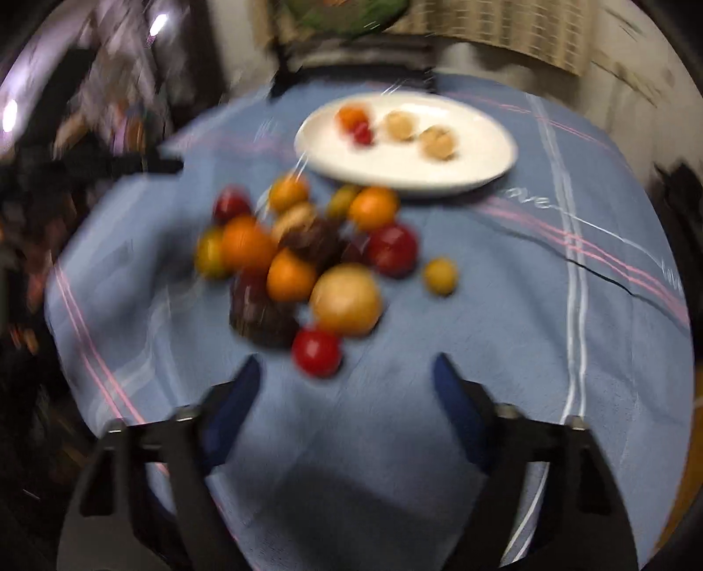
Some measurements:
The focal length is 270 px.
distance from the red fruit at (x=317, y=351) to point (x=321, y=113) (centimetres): 31.2
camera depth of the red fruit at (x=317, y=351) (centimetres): 14.2
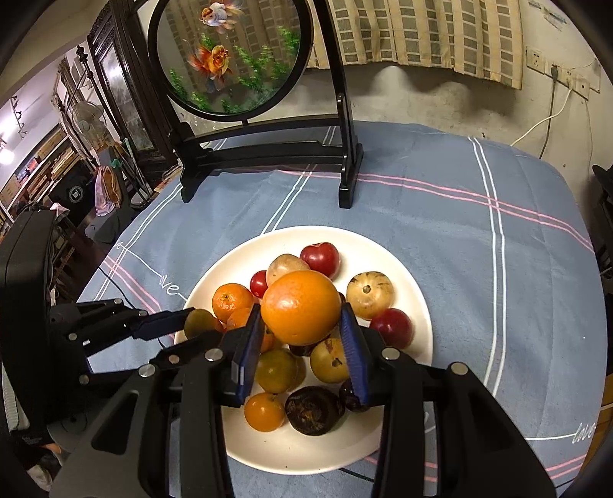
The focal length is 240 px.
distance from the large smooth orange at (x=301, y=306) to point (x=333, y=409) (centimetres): 11.8
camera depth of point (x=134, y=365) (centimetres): 23.6
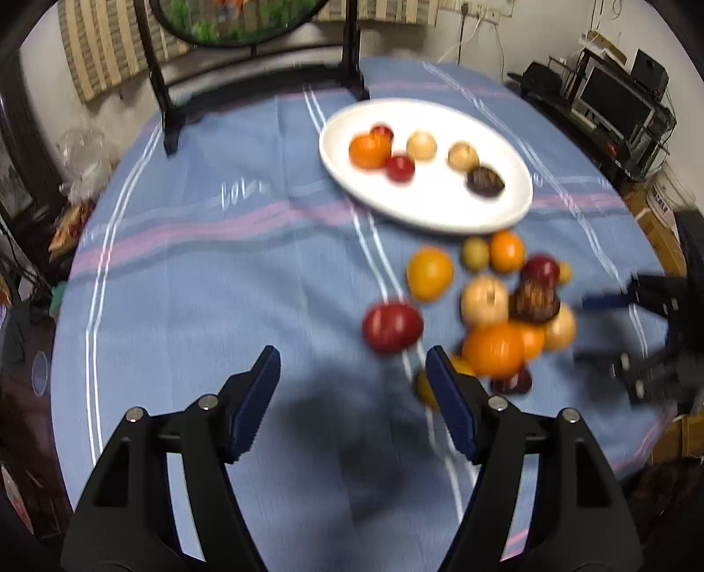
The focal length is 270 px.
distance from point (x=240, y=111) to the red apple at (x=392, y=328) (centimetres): 44.4
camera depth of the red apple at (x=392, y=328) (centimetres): 16.8
